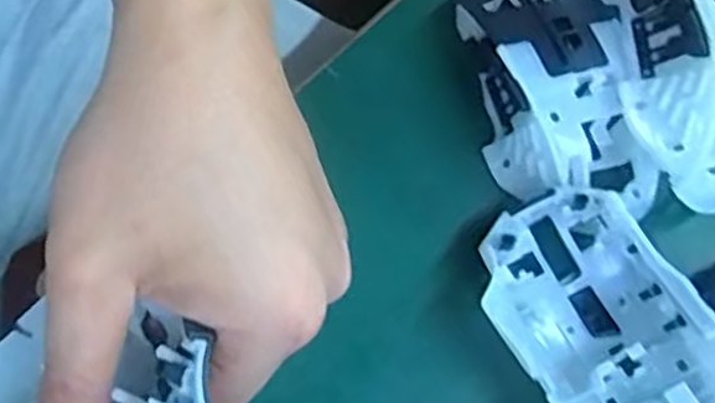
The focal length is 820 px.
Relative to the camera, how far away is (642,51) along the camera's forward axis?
0.336 meters

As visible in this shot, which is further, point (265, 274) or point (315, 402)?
point (315, 402)

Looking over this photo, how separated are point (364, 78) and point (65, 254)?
0.205 metres

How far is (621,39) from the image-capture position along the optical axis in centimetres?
34.0

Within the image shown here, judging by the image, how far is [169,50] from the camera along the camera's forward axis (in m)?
0.213

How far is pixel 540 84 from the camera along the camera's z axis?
325 mm

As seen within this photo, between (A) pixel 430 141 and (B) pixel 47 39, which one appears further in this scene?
(B) pixel 47 39

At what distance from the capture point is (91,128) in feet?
0.686

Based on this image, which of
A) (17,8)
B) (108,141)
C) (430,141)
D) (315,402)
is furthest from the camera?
(17,8)

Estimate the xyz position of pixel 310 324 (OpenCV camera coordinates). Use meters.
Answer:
(-0.014, 0.033, 0.225)

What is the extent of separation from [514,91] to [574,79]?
0.022m

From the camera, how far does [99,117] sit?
0.685 feet

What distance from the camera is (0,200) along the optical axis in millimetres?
412

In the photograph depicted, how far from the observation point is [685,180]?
1.080 feet

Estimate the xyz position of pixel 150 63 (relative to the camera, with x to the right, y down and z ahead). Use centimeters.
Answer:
(-5.5, -3.7, 21.1)

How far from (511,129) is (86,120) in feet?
0.633

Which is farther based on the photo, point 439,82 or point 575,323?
point 439,82

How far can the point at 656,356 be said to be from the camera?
32.4 centimetres

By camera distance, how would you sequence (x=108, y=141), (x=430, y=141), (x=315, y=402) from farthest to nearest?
1. (x=430, y=141)
2. (x=315, y=402)
3. (x=108, y=141)

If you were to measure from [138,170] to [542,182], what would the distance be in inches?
7.09

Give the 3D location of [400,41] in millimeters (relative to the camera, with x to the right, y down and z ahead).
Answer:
(19, -75, 384)

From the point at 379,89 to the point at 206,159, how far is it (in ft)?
0.595

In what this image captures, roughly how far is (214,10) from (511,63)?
14.5 cm
